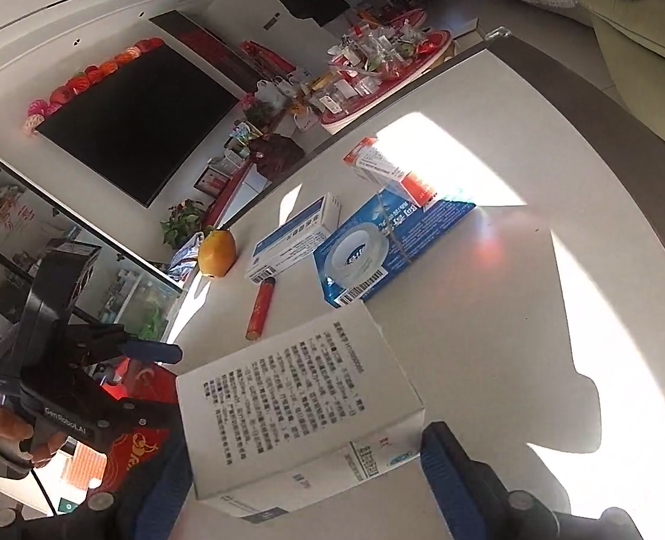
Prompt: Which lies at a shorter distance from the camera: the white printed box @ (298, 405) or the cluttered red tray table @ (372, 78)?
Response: The white printed box is the nearer one.

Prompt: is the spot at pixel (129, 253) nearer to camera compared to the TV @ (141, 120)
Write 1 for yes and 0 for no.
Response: 1

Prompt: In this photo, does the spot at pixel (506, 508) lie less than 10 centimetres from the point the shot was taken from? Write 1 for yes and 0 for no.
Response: 1

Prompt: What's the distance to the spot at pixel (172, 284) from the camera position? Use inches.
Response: About 76.5 inches from the camera.

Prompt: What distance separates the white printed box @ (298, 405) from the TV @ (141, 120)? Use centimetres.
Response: 297.8 centimetres

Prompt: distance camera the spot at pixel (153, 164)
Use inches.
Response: Approximately 93.0 inches.

